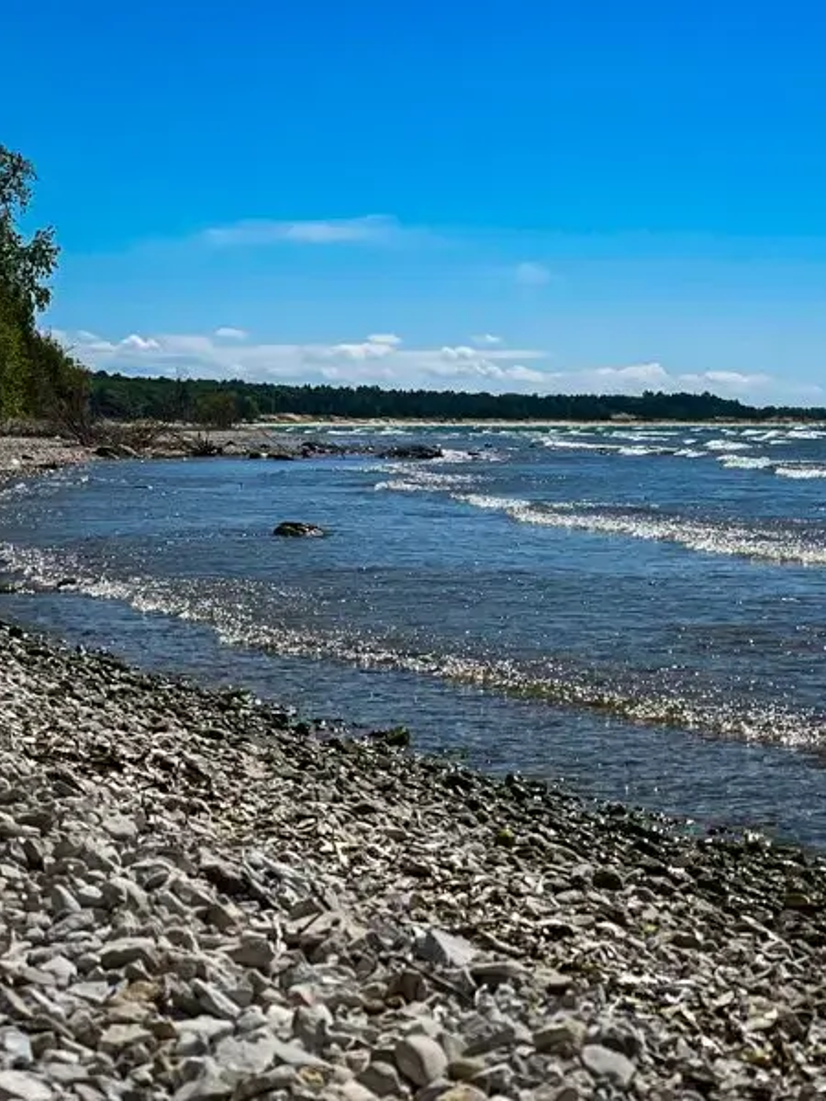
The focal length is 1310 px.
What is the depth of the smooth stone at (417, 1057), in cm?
470.5
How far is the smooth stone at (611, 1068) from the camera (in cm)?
500.6
